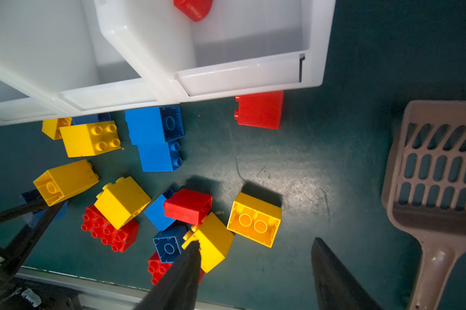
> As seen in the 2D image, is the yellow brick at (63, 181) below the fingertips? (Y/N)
N
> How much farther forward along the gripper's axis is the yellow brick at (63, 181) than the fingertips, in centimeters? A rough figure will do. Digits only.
11
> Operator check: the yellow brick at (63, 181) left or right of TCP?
left
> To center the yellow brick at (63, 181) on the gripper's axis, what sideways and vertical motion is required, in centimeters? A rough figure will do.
left 21 / down 4
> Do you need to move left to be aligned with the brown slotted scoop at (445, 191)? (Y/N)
N
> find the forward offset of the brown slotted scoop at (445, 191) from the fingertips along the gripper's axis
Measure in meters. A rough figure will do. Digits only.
0.06
